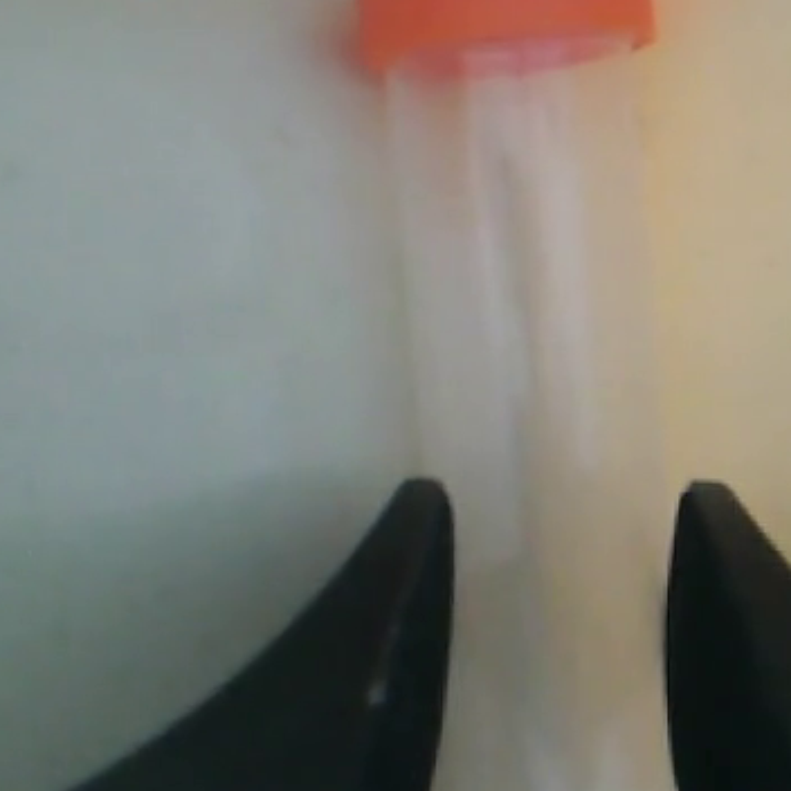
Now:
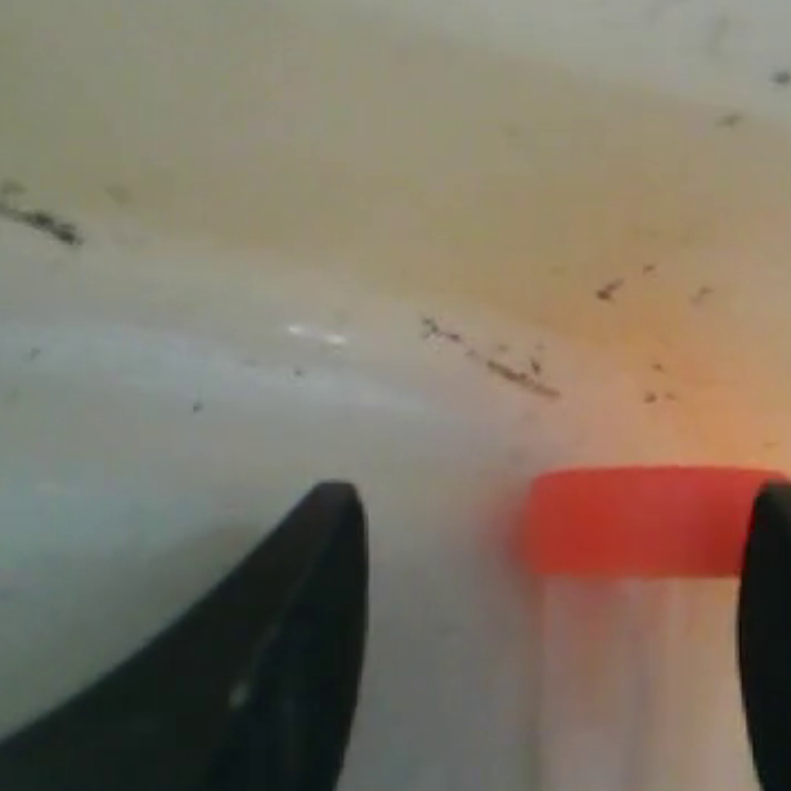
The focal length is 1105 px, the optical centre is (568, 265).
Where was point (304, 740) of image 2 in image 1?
on the gripper
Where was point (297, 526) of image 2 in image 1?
on the gripper
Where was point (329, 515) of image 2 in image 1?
on the gripper
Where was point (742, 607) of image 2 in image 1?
on the gripper
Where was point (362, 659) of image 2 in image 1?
on the gripper
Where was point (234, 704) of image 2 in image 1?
on the gripper
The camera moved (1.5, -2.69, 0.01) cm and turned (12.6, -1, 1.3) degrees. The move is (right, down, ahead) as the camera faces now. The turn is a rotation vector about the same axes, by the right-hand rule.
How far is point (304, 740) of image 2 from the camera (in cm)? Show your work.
Same point in image 1: it moves with the camera, so can't triangulate
Estimated depth ≈ 7.7 cm
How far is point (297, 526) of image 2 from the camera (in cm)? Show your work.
Same point in image 1: it moves with the camera, so can't triangulate
Estimated depth ≈ 10.5 cm
